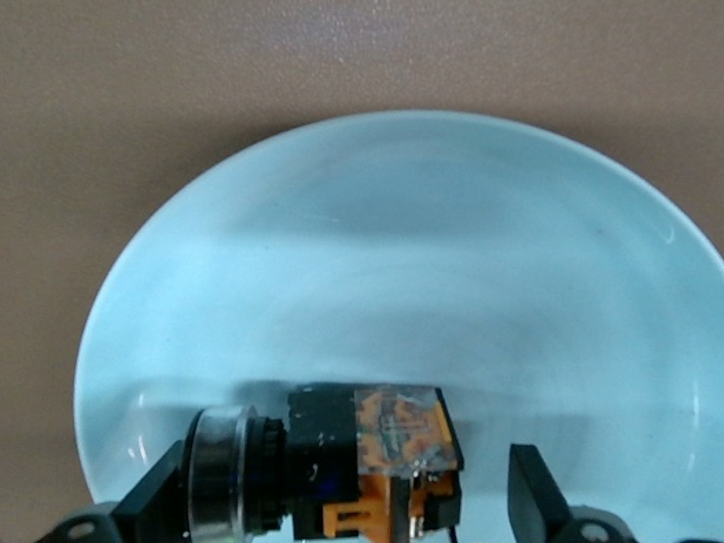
Tell me how far into the scene the shiny blue plate located at (476,264) sits, measured from the camera. (Unit: cm)
About 14.3 cm.

Camera distance of the spot at pixel (175,96)? (Unit: cm)
About 13.7 cm.

Determine the distance from the orange switch located at (367,473) to the shiny blue plate located at (476,264). (Unit: cm)
About 6.0 cm.

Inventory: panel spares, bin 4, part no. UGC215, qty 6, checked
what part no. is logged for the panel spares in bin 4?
UGC215

Checking: how far is the orange switch located at (367,473) from my camera right now? (Unit: cm)
About 13.0 cm.

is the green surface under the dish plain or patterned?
It's brown, not green, and plain

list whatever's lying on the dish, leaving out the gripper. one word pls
Switch

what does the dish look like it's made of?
It looks like glazed ceramic.

